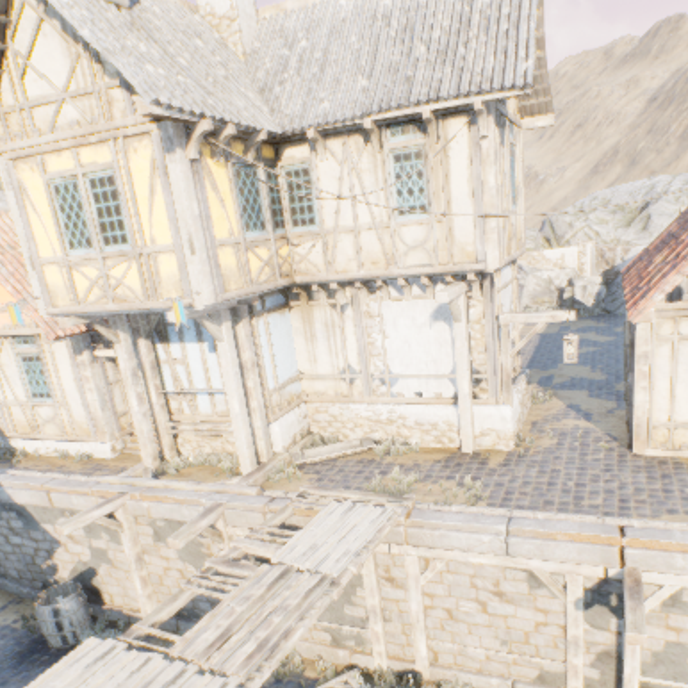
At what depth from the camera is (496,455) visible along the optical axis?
12.0 meters

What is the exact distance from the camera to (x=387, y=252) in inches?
474

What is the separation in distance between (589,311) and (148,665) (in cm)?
2487

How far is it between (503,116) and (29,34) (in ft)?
28.1

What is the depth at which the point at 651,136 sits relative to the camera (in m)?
70.7

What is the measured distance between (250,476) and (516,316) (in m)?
6.51

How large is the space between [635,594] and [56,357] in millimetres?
14073

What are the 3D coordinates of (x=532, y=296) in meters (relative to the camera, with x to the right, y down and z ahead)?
(9.79, -2.33, 29.08)

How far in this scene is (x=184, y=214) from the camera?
1016 centimetres

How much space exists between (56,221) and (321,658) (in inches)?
389

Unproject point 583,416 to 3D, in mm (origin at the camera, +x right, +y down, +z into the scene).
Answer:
(6010, 1832, 13661)

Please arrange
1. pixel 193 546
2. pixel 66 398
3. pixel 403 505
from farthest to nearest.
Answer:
pixel 66 398, pixel 193 546, pixel 403 505

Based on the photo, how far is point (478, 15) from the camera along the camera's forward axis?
11286 millimetres

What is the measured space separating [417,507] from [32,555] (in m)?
10.2

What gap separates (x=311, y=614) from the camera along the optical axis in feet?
24.4

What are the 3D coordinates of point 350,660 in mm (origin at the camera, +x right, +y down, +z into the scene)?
(142, 6312, 10790)

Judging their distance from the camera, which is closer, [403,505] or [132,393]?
[403,505]

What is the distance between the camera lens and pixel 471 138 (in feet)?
35.5

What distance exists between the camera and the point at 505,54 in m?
10.5

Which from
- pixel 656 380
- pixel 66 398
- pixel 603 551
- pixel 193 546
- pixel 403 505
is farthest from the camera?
pixel 66 398

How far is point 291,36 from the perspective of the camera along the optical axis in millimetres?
13366

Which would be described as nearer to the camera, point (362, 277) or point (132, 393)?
point (362, 277)

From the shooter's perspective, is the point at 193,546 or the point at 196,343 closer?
the point at 193,546
